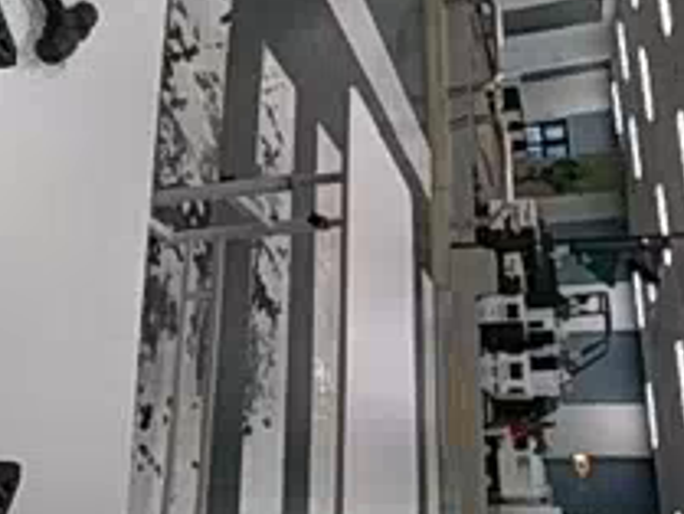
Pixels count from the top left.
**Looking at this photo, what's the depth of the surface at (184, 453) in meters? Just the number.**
2.11

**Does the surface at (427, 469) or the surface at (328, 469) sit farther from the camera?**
surface at (427, 469)

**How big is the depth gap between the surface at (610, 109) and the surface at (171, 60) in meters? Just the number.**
8.49

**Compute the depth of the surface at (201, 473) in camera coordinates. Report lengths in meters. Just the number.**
1.81

